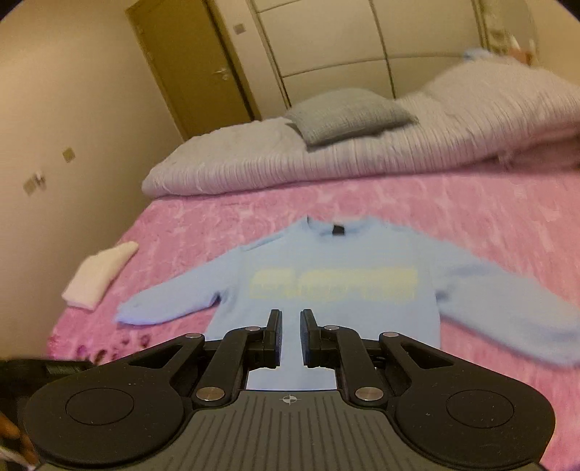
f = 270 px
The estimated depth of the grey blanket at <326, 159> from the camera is 767 millimetres.
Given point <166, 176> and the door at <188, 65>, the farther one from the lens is the door at <188, 65>.
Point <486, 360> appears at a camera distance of 297 millimetres.
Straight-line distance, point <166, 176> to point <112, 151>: 1087 millimetres.
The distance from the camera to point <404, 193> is 633 millimetres.
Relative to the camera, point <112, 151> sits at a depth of 1609 millimetres.
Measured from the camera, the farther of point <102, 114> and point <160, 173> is point <102, 114>.
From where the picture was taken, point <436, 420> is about 43 millimetres away.
